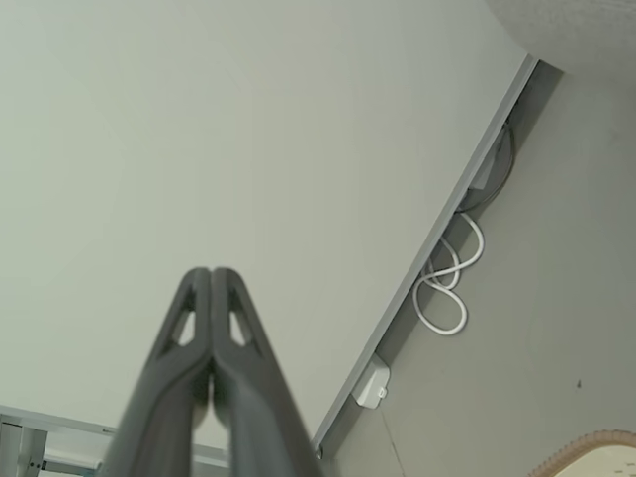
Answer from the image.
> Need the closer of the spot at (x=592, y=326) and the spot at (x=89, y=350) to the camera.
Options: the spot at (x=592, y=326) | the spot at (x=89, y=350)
the spot at (x=592, y=326)
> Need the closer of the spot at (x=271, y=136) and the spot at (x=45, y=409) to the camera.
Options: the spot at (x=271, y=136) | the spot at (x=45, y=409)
the spot at (x=271, y=136)
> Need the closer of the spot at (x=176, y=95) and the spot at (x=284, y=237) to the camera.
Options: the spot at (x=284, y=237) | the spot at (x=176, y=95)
the spot at (x=176, y=95)
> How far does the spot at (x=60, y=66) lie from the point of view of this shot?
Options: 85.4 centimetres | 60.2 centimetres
60.2 centimetres
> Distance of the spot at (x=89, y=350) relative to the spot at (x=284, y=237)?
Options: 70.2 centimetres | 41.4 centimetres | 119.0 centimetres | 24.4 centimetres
41.4 centimetres
